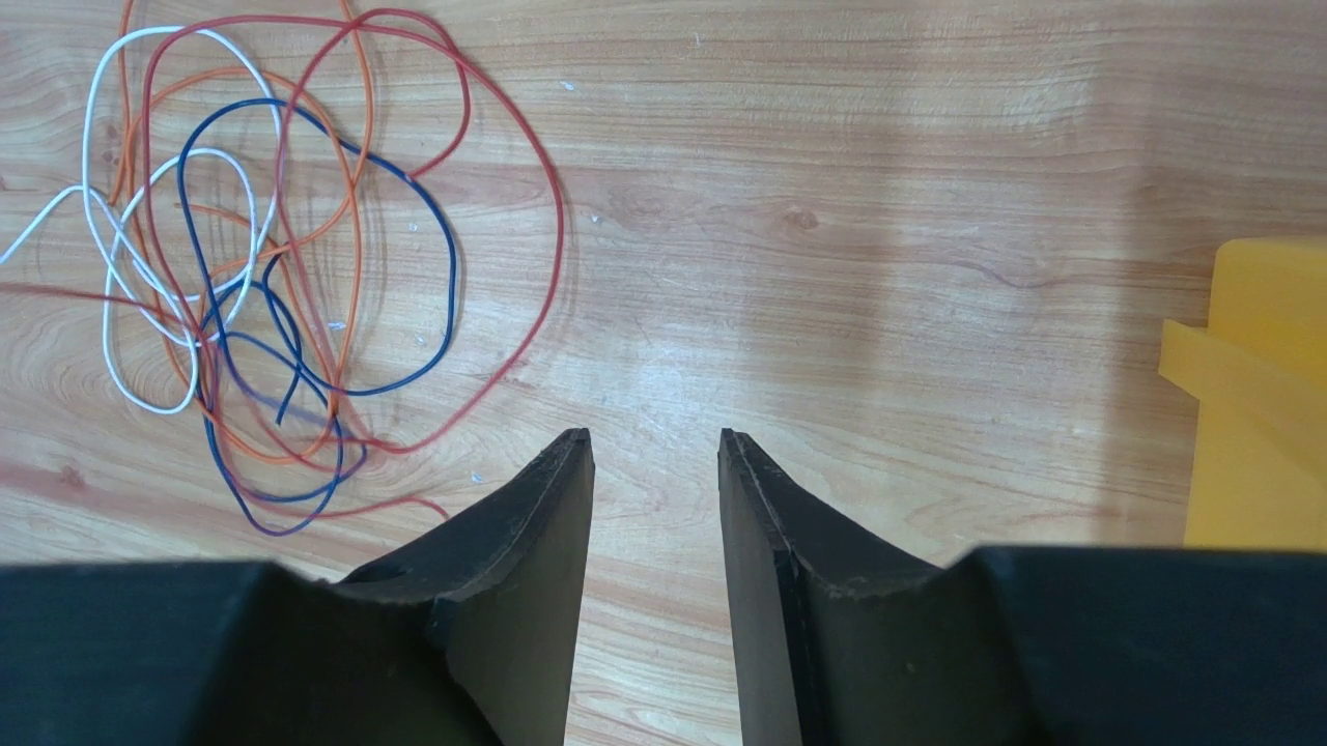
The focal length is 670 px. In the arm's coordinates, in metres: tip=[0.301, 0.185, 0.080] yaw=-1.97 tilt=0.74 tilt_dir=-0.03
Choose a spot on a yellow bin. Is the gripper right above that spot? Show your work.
Yellow bin: pixel (1250, 364)
Where the gripper would land: (720, 384)
Gap right in the picture: about 0.115 m
Gap up in the picture: about 0.021 m
Picture right, in the arm's axes = (cos(yaw), sin(yaw)) = (cos(-1.97), sin(-1.97)) = (-0.389, -0.921)
Picture up, in the arm's axes = (-sin(yaw), cos(yaw)) = (0.921, -0.389)
Move = gap right * picture right + gap up * picture up = 0.115 * (-0.389, -0.921) + 0.021 * (0.921, -0.389) = (-0.025, -0.114) m
Target = tip + move = (0.301, 0.185) + (-0.025, -0.114) = (0.276, 0.071) m
Length of the move = sqrt((-0.025)^2 + (-0.114)^2) = 0.117 m
Lined up (within 0.02 m)? 0.117 >= 0.02, so no
